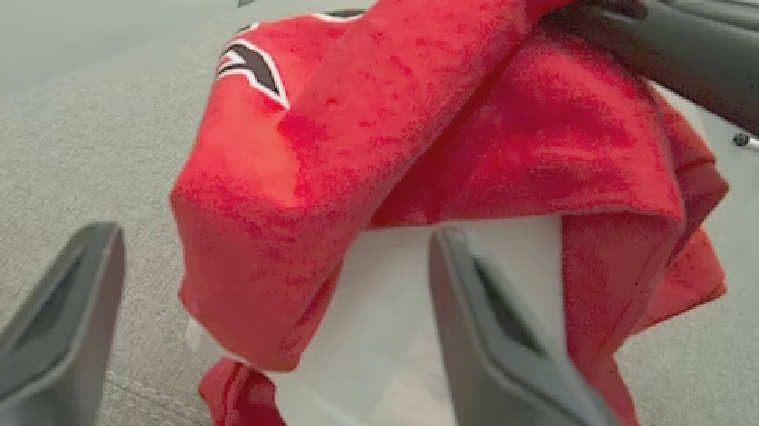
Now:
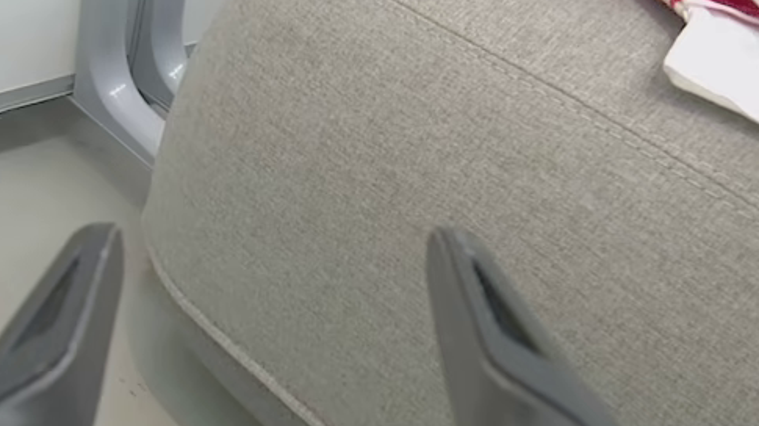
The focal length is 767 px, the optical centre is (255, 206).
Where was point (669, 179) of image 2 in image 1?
[123, 414]
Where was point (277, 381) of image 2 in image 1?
out of view
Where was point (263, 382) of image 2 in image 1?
out of view
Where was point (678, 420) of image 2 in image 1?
out of view
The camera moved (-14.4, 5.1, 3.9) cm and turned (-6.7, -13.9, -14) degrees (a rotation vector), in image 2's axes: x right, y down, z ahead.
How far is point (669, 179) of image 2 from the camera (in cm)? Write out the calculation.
Same point in image 1: (123, 414)
Lens distortion: small
With the camera's turn undone = (123, 414) rotated by (6.7, 13.9, 14) degrees = (276, 304)
Disparity in x = 276 − 669 = -393 px
Pixels from centre = 276 − 255 = 21 px
Depth = (focal length × move right − pixels from centre × move ahead) / disparity = (767 × (-14.4) − 21 × 3.9) / (-393) = (-11044.8 − 81.9) / (-393) = -11126.7 / (-393) = 28.3 cm
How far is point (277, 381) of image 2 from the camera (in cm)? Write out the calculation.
Same point in image 1: out of view, so can't triangulate
Depth ≈ 41.9 cm
